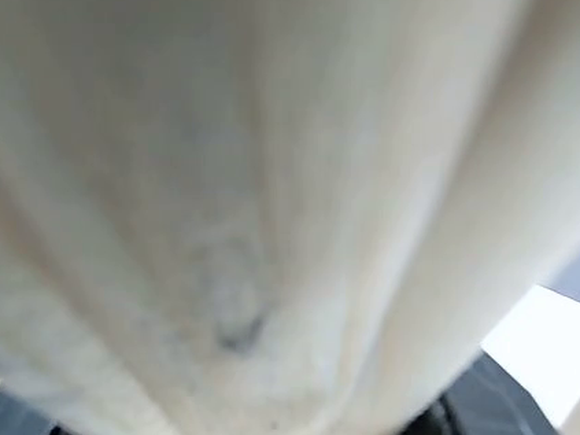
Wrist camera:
Input: From the camera, how far is the spot at pixel 125,117?
(1) 36 mm
(2) 280 mm
(3) 71 mm
(4) 141 mm
Output: 1
Input: Could you work out the distance between the spot at pixel 141,126 and the spot at pixel 4,136?
Output: 12 mm.
Input: Camera distance of the spot at pixel 141,126?
(1) 24 mm
(2) 54 mm
(3) 36 mm
(4) 16 mm
Output: 3
Input: What depth does the camera see the spot at pixel 483,47 at?
(1) 22 mm
(2) 13 mm
(3) 38 mm
Output: 3
Input: Work out how far the spot at pixel 125,117 is from the spot at pixel 159,247.
Output: 13 mm.
Input: The spot at pixel 141,384 — depth?
(1) 54 mm
(2) 31 mm
Output: 1
